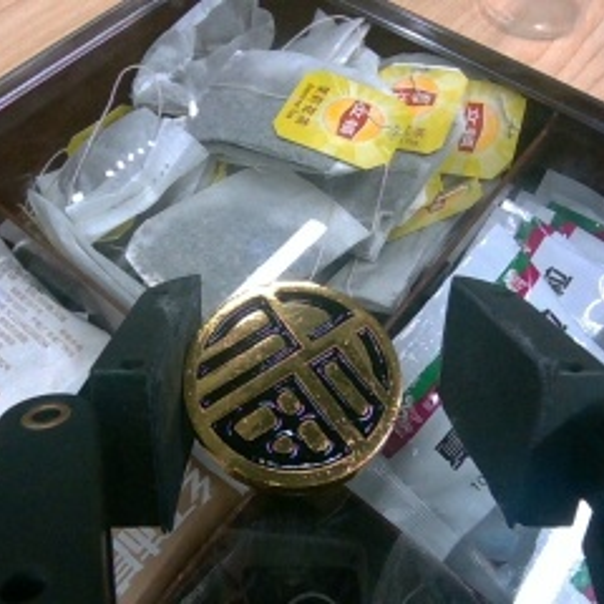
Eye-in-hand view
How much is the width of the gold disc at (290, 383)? 2.9cm
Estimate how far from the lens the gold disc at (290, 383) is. 7.2cm
